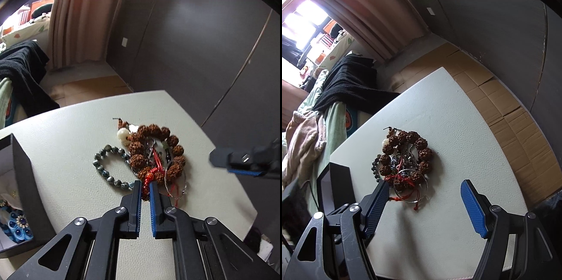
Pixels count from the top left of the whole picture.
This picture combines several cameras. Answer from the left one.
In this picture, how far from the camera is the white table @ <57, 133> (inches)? About 6.9 in.
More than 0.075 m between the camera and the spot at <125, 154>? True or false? True.
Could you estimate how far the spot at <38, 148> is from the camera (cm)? About 15.3 cm.
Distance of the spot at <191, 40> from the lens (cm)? About 49.6 cm.
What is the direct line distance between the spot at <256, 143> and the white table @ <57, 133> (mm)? About 636 mm.
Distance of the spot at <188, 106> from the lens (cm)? About 66.4 cm.
